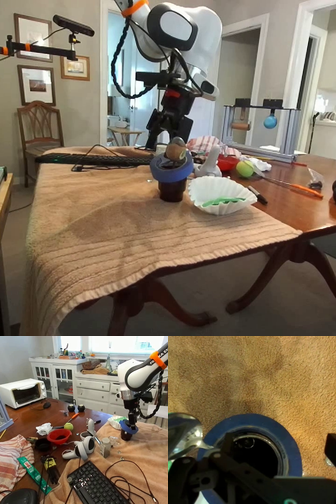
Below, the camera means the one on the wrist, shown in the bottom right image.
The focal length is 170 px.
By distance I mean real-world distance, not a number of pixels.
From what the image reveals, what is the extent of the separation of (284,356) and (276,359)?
0.046 feet

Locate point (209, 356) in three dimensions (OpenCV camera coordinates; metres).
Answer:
(-0.065, -0.096, 0.259)

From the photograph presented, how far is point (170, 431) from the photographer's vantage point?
111 millimetres

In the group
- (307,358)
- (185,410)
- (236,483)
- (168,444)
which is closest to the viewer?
(236,483)

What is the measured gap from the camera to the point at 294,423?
0.277 metres

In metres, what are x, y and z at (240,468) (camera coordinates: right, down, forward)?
(-0.007, 0.027, 0.094)

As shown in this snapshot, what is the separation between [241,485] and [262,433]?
0.345 ft

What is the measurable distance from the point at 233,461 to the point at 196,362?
203 millimetres

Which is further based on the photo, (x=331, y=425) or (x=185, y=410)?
(x=331, y=425)

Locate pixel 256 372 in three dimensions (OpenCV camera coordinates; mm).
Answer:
(7, -73, 268)

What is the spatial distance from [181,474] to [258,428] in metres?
0.104

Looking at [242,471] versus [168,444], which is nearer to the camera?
[242,471]

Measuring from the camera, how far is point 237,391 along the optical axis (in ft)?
0.873

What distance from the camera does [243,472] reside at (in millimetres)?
90

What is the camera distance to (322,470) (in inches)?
11.30

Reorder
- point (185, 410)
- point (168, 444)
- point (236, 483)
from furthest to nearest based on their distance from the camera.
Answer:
point (185, 410) > point (168, 444) > point (236, 483)

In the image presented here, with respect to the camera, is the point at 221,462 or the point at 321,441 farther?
the point at 321,441

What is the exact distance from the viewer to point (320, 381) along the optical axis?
280 mm

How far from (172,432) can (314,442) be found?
23.0cm

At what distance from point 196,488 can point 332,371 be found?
0.266m

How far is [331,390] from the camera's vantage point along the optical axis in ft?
0.921

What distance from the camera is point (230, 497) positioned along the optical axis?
3.86 inches

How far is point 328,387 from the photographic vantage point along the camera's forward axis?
0.281 metres
